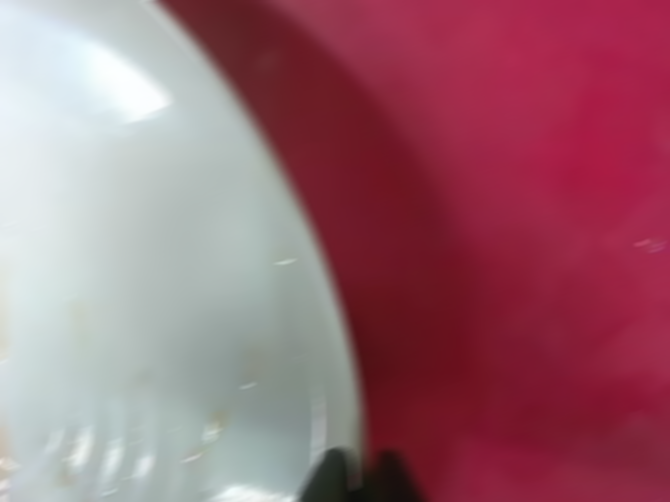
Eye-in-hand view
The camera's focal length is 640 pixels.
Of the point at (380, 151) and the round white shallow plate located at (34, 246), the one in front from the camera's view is the point at (380, 151).
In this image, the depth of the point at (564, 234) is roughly 9.5 cm.
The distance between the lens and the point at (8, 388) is 13.1 cm.
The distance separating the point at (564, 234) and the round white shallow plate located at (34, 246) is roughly 9.6 cm.
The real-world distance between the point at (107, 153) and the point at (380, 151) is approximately 4.9 cm.
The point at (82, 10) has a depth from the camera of 11.0 cm.
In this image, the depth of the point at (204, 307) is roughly 11.4 cm.
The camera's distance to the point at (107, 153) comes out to 11.5 cm.
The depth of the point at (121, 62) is 11.0 cm.
